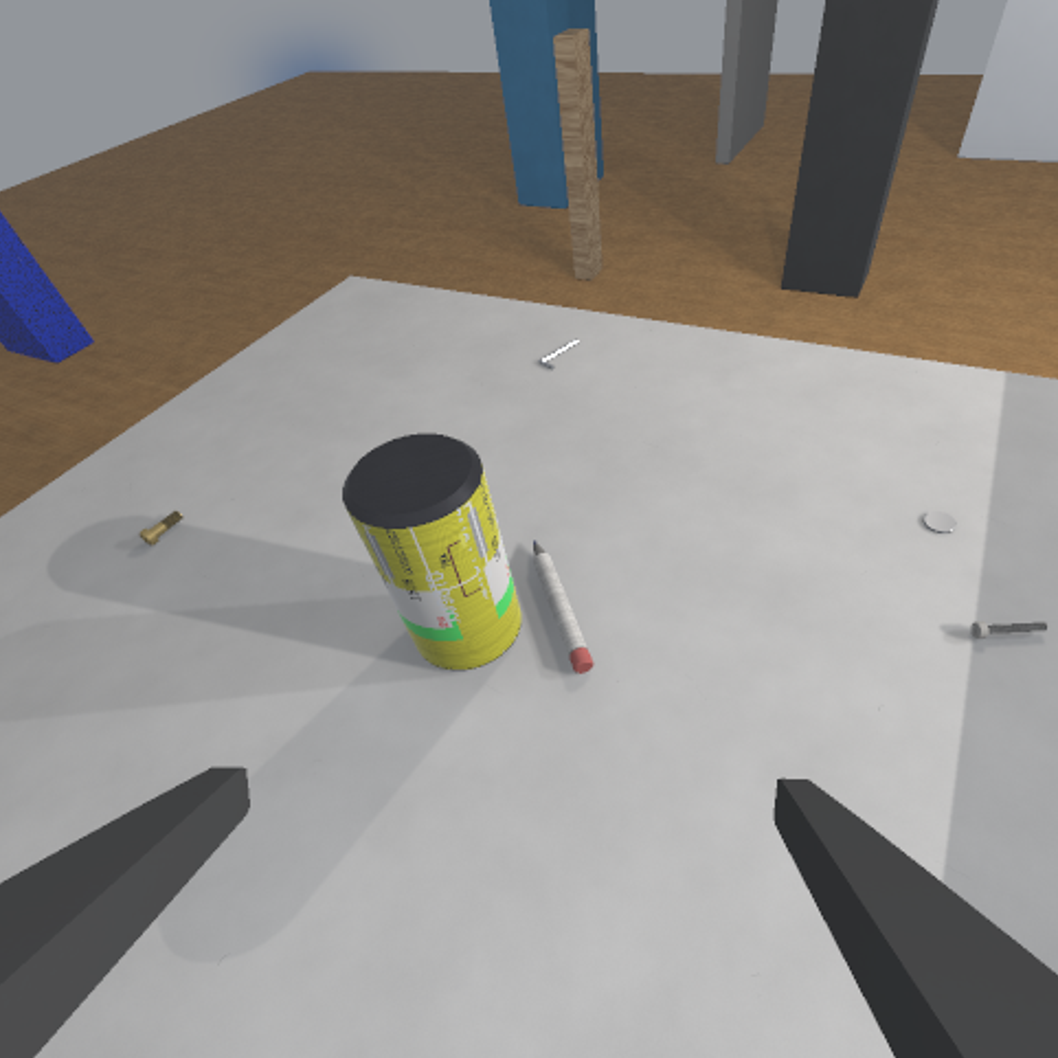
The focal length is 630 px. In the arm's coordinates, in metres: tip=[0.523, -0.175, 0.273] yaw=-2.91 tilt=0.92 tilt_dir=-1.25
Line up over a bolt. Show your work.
Bolt: at (986, 628)
Where the gripper would land if it went straight down: (589, 969)
Gap right in the image ≈ 0.218 m
Gap up in the image ≈ 0.159 m
Image right, in the arm's axes = (cos(yaw), sin(yaw)) = (cos(-2.91), sin(-2.91)) = (-0.973, -0.230)
Image up, in the arm's axes = (-sin(yaw), cos(yaw)) = (0.230, -0.973)
Move = gap right · image right + gap up · image up = 0.218 · (-0.973, -0.230) + 0.159 · (0.230, -0.973) = (-0.176, -0.205) m
Goal = tip + move = (0.523, -0.175) + (-0.176, -0.205) = (0.347, -0.380) m
Distance to move = √((-0.176)² + (-0.205)²) = 0.270 m
Lined up before moving (within 0.02 m)? 0.270 ≥ 0.02, so no
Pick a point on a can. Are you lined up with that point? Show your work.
Can: at (437, 547)
Where the gripper would land if it went straight down: (589, 969)
Gap right in the image ≈ -0.062 m
Gap up in the image ≈ 0.152 m
Image right, in the arm's axes = (cos(yaw), sin(yaw)) = (cos(-2.91), sin(-2.91)) = (-0.973, -0.230)
Image up, in the arm's axes = (-sin(yaw), cos(yaw)) = (0.230, -0.973)
Move = gap right · image right + gap up · image up = -0.062 · (-0.973, -0.230) + 0.152 · (0.230, -0.973) = (0.095, -0.134) m
Goal = tip + move = (0.523, -0.175) + (0.095, -0.134) = (0.618, -0.309) m
Distance to move = √(0.095² + (-0.134)²) = 0.164 m
Lined up (within 0.02 m)? 0.164 ≥ 0.02, so no
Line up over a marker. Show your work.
Marker: at (563, 611)
Where the gripper would land if it went straight down: (589, 969)
Gap right in the image ≈ -0.015 m
Gap up in the image ≈ 0.183 m
Image right, in the arm's axes = (cos(yaw), sin(yaw)) = (cos(-2.91), sin(-2.91)) = (-0.973, -0.230)
Image up, in the arm's axes = (-sin(yaw), cos(yaw)) = (0.230, -0.973)
Move = gap right · image right + gap up · image up = -0.015 · (-0.973, -0.230) + 0.183 · (0.230, -0.973) = (0.057, -0.175) m
Goal = tip + move = (0.523, -0.175) + (0.057, -0.175) = (0.580, -0.350) m
Distance to move = √(0.057² + (-0.175)²) = 0.184 m
Lined up before moving (within 0.02 m)? 0.184 ≥ 0.02, so no
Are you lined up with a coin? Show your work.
Coin: at (940, 523)
Where the gripper would land if it went straight down: (589, 969)
Gap right in the image ≈ 0.227 m
Gap up in the image ≈ 0.249 m
Image right, in the arm's axes = (cos(yaw), sin(yaw)) = (cos(-2.91), sin(-2.91)) = (-0.973, -0.230)
Image up, in the arm's axes = (-sin(yaw), cos(yaw)) = (0.230, -0.973)
Move = gap right · image right + gap up · image up = 0.227 · (-0.973, -0.230) + 0.249 · (0.230, -0.973) = (-0.164, -0.294) m
Goal = tip + move = (0.523, -0.175) + (-0.164, -0.294) = (0.359, -0.469) m
Distance to move = √((-0.164)² + (-0.294)²) = 0.337 m
Lined up (within 0.02 m)? 0.337 ≥ 0.02, so no
